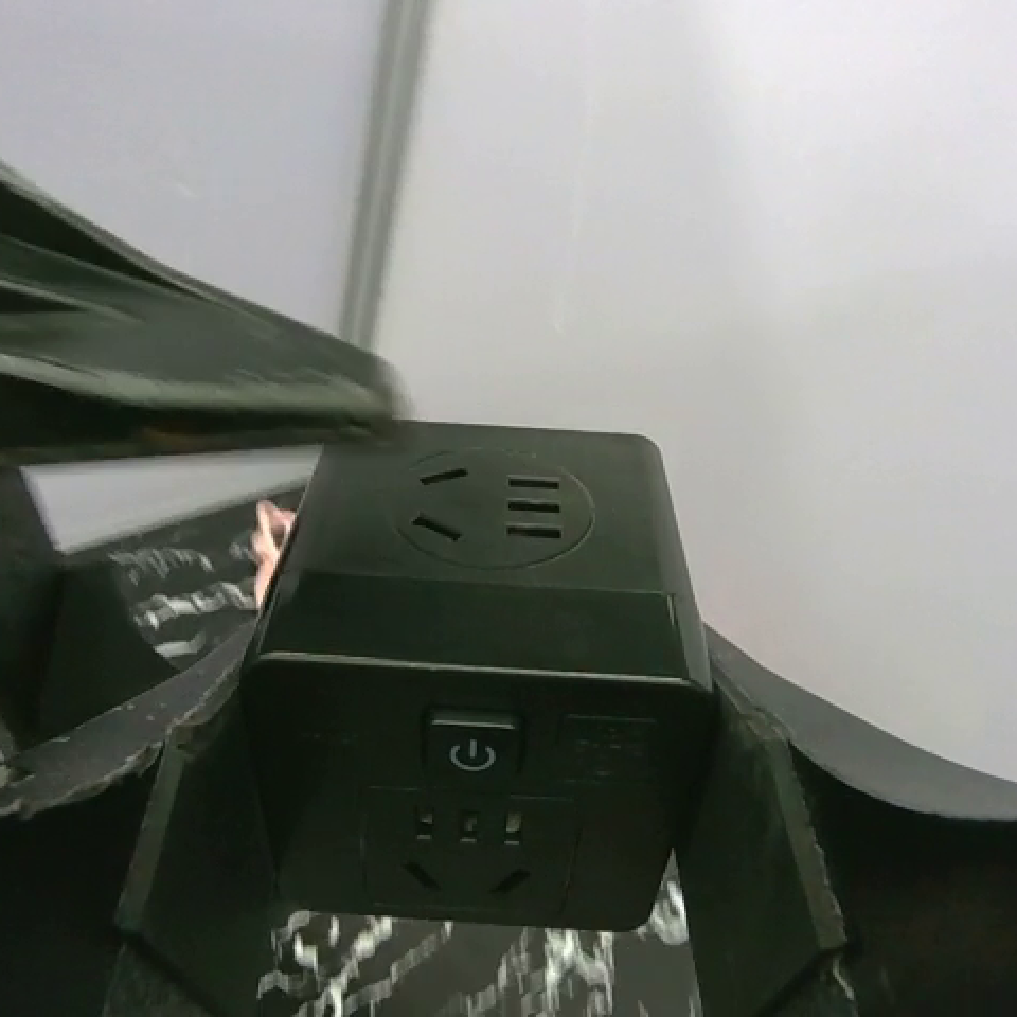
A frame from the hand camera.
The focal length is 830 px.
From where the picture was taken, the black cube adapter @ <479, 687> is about 4 in away.
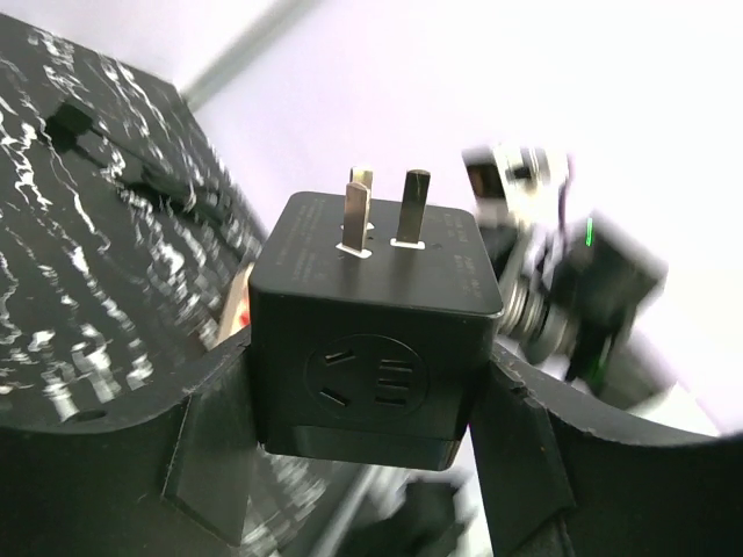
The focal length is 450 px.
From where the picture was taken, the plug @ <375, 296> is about 4 in away.
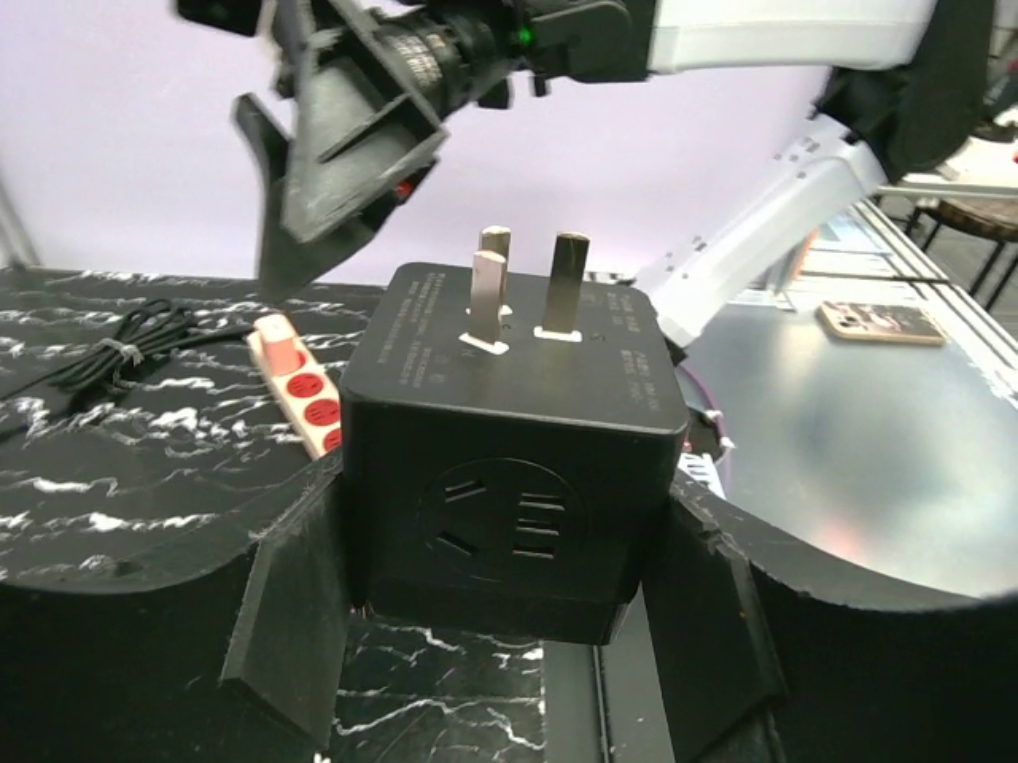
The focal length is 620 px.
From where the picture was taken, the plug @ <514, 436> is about 4 in away.
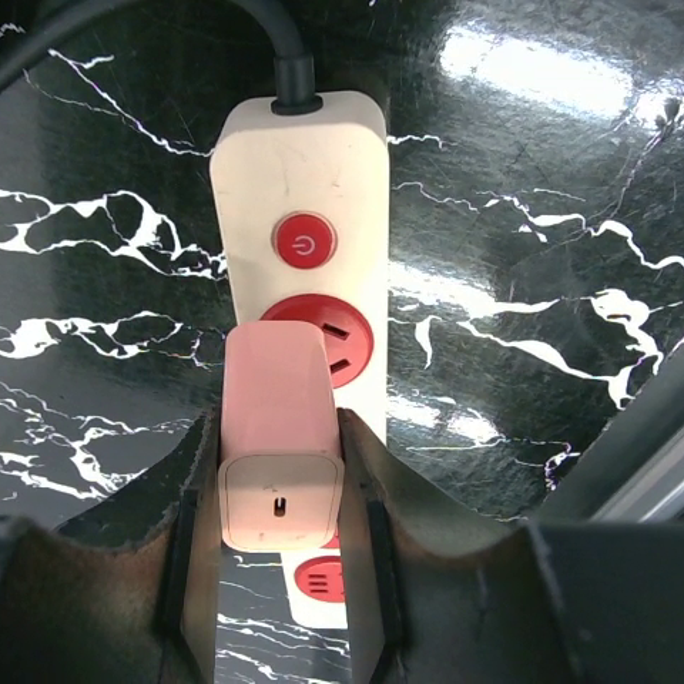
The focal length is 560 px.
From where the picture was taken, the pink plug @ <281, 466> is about 5 in away.
